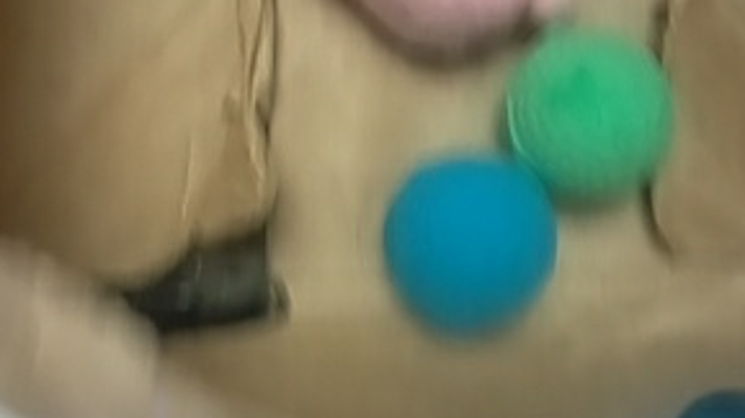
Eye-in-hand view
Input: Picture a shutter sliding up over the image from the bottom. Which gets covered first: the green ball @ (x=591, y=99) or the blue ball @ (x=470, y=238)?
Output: the blue ball
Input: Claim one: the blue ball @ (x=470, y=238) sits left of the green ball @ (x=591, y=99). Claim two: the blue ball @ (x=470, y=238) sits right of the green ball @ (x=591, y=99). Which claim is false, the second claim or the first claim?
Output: the second claim
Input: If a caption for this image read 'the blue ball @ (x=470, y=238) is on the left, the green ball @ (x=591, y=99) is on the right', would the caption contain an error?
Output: no
